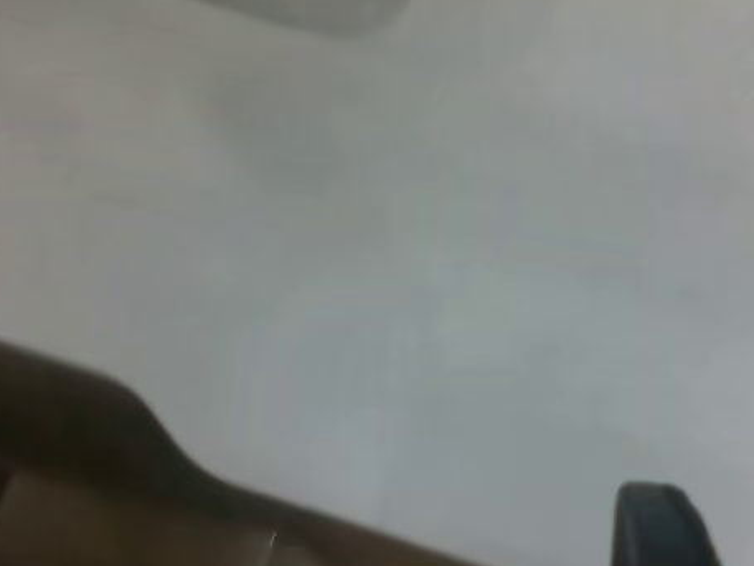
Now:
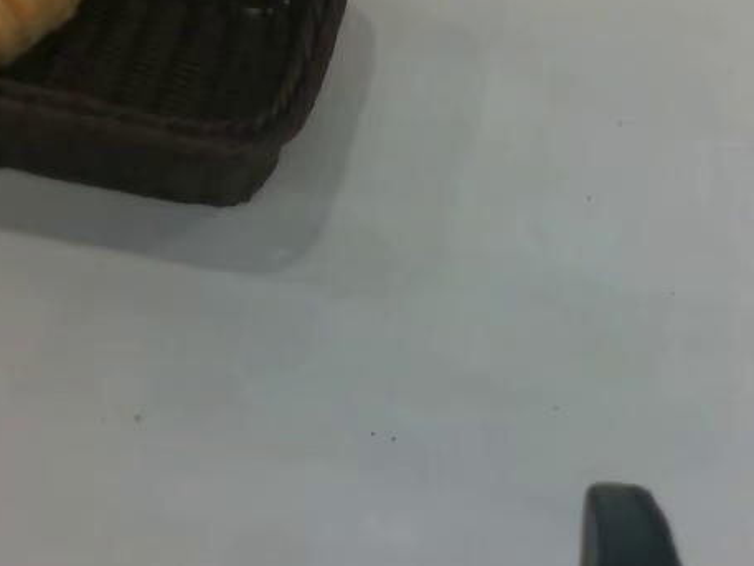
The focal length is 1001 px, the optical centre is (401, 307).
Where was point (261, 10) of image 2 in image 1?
out of view
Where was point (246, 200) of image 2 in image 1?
out of view
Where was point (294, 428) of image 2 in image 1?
[369, 218]
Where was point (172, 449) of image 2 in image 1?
[240, 231]
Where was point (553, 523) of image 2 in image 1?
[638, 341]
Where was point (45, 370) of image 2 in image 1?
[108, 134]
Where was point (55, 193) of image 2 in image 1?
out of view
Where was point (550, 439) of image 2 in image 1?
[645, 250]
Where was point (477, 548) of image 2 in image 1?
[554, 361]
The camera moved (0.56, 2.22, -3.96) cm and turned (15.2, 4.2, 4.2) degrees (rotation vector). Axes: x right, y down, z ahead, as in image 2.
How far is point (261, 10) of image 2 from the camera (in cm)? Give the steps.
In image 1: out of view, so can't triangulate
Depth by eye ≈ 59.4 cm
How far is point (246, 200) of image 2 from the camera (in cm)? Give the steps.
In image 1: out of view, so can't triangulate
Depth by eye ≈ 52.9 cm
